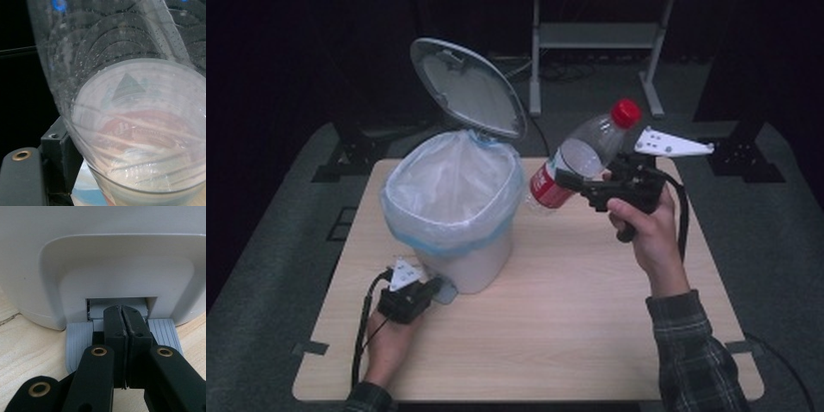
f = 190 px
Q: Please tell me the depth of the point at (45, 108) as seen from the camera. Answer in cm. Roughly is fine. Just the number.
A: 111
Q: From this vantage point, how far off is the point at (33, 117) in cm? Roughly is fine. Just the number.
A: 110
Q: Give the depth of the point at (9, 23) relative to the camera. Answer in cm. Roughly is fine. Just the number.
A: 96
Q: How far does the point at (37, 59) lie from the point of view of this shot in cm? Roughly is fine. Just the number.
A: 103
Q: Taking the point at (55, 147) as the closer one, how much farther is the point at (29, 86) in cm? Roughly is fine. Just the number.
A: 98
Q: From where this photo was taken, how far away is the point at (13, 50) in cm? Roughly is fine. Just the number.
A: 98
